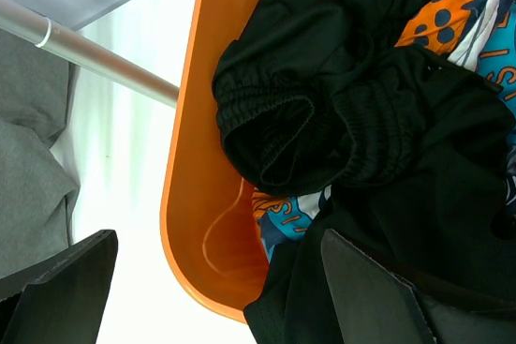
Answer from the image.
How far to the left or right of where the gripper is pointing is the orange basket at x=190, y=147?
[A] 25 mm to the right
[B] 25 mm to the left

[B]

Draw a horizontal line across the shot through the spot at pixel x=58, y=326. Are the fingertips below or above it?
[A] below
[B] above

[B]

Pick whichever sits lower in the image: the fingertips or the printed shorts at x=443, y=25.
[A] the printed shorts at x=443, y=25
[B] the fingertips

[B]

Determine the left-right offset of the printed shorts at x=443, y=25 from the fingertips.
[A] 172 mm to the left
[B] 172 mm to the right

[B]

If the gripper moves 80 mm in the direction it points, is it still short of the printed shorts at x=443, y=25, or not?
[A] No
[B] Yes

[B]

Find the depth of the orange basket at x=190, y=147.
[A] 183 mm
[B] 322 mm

[B]

